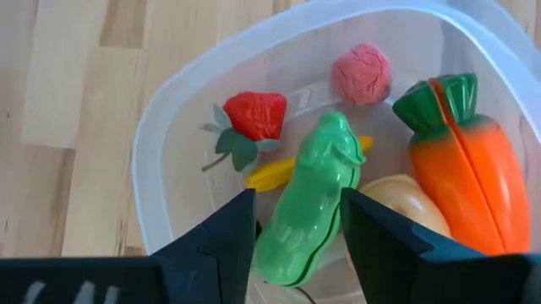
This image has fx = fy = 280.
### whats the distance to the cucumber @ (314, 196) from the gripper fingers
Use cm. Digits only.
0.9

